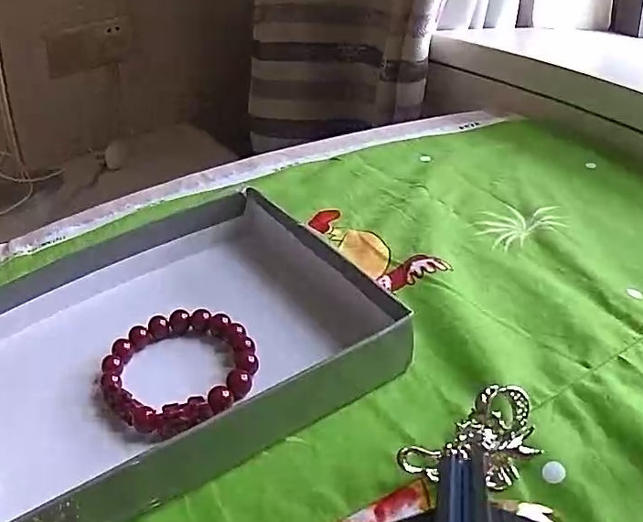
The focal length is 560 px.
Query: Where in the image do you see the silver brooch, and how far from the camera (in meters)?
Result: (x=502, y=429), 0.21 metres
Query: Of the point at (x=390, y=179) and the grey tray near (x=319, y=255), is the latter farther from the camera? (yes/no)
Result: no
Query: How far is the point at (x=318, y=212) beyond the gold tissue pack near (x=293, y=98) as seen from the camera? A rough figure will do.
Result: I don't see a gold tissue pack.
